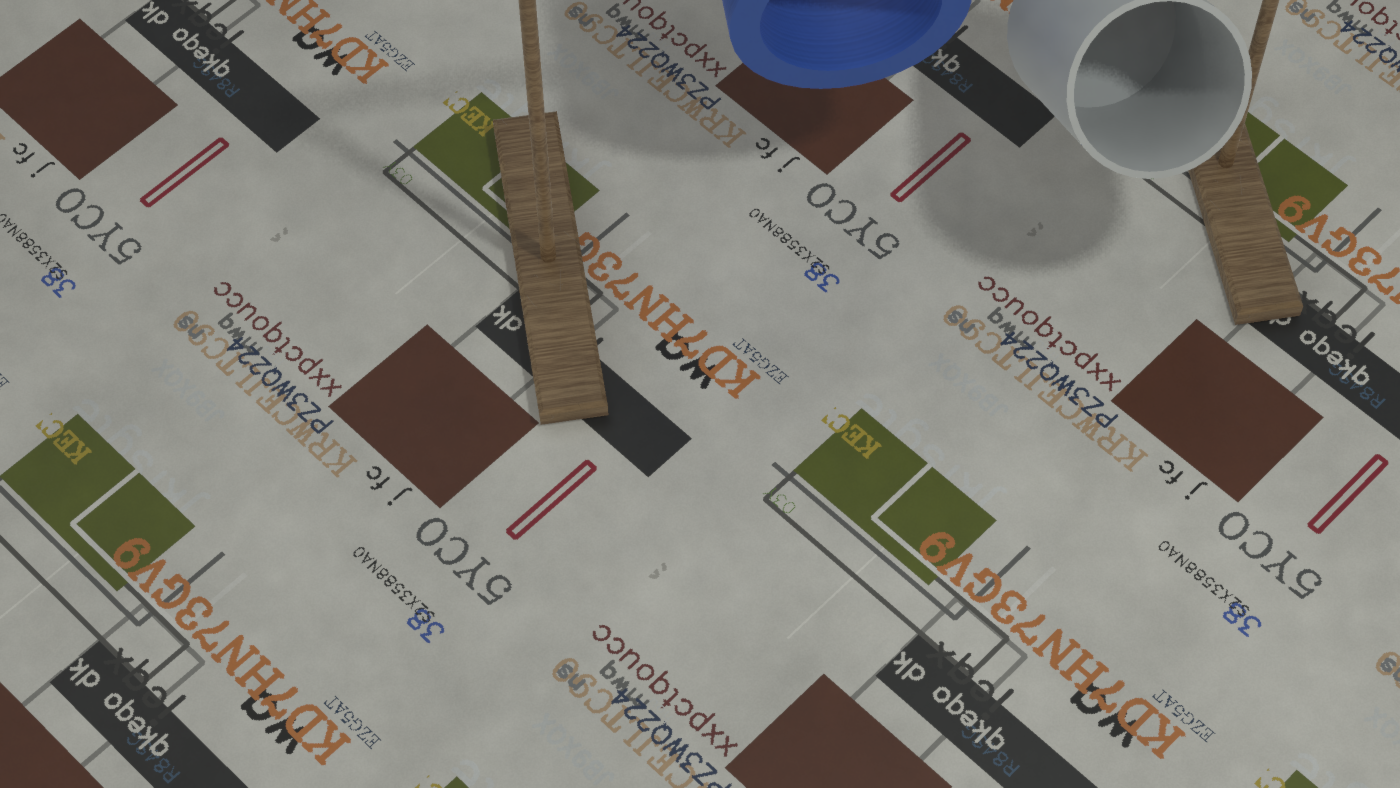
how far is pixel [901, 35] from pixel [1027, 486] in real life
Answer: 0.20 m
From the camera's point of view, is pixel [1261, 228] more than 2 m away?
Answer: no
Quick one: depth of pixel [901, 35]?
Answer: 1.21 m
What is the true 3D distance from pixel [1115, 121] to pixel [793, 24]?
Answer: 0.14 m
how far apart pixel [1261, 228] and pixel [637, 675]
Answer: 0.35 m
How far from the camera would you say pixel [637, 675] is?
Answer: 1.21 m
